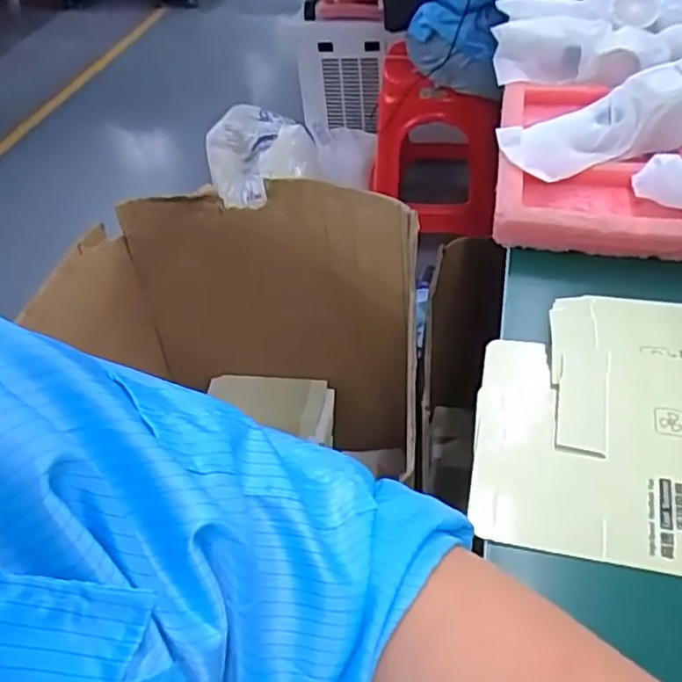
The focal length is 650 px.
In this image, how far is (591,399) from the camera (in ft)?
1.33

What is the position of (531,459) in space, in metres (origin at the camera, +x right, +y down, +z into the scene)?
(0.115, 0.071, 0.389)

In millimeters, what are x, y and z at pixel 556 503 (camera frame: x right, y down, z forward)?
(124, 93, 372)

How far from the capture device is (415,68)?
146.2cm

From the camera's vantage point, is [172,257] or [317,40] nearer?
[172,257]

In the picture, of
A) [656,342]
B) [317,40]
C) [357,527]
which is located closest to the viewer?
[357,527]

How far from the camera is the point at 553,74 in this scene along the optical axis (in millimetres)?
712

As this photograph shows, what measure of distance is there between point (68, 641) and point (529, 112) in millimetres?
688

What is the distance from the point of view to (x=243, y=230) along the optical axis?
0.99 m

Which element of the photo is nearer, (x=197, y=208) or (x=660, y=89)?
(x=660, y=89)

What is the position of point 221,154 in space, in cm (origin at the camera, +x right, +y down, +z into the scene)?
(-31.4, -49.3, 170.5)

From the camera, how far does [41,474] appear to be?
186 millimetres

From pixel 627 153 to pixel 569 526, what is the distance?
0.38m

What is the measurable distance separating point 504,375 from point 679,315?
0.14 m

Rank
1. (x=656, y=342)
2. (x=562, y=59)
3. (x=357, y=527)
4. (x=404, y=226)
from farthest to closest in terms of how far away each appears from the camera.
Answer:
(x=404, y=226)
(x=562, y=59)
(x=656, y=342)
(x=357, y=527)

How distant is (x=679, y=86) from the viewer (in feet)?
1.84

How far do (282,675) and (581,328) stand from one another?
304mm

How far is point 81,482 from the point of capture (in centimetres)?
20.1

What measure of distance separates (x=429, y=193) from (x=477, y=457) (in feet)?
6.64

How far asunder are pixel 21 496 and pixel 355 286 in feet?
2.80

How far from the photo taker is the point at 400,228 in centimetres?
90.4

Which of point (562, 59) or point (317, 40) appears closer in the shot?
point (562, 59)

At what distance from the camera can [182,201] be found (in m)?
0.96
